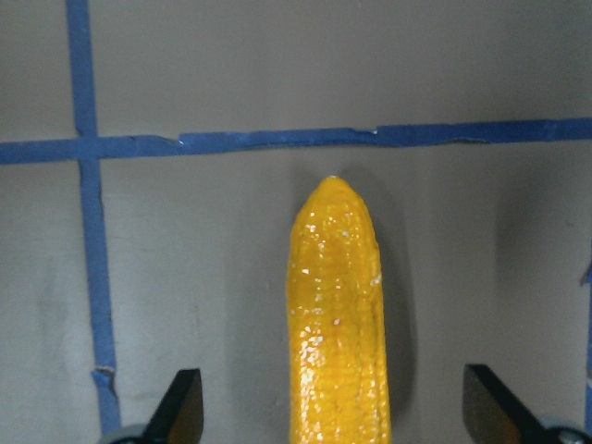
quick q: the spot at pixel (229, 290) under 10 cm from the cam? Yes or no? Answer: No.
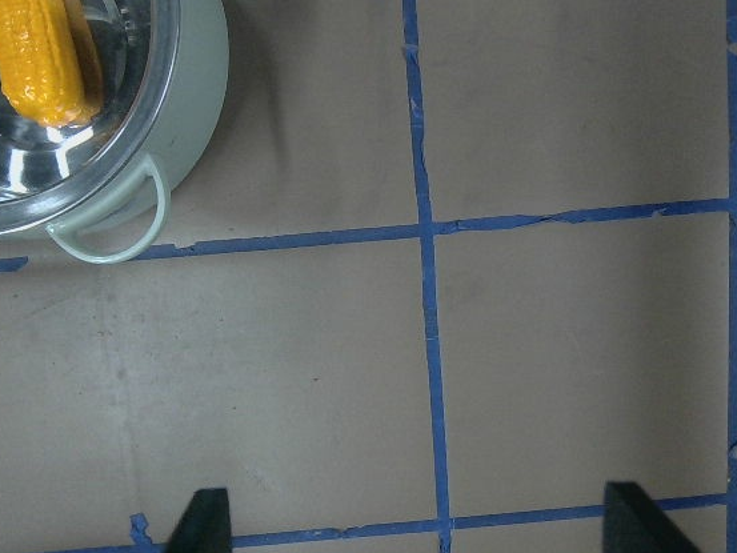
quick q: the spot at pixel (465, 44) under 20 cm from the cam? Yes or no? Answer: No.
